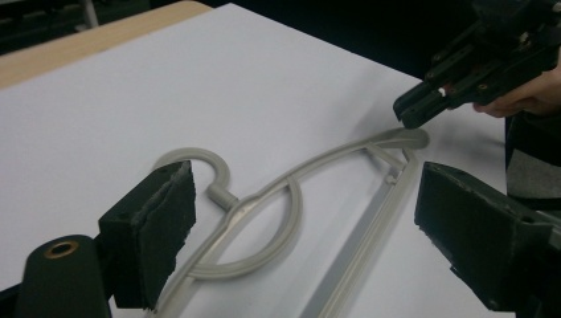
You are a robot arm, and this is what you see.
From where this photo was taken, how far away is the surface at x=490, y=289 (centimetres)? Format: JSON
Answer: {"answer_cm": 6.9}
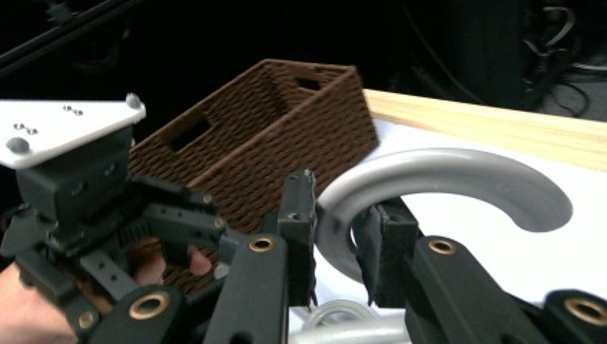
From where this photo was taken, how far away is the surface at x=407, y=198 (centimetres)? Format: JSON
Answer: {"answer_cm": 35.0}
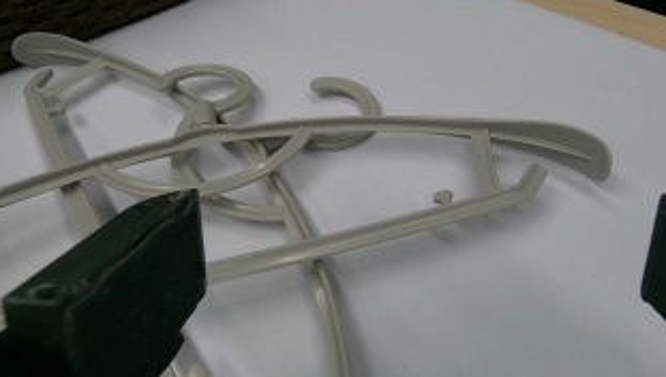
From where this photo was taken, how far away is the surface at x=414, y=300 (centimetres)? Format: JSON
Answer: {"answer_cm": 21.8}
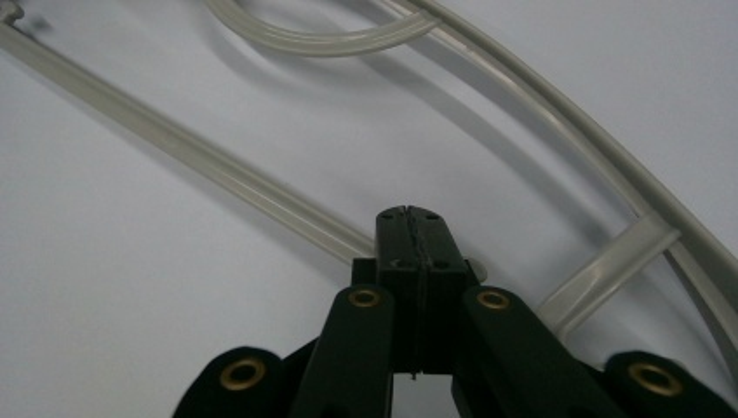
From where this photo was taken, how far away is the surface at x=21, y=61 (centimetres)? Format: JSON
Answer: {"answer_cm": 17.1}
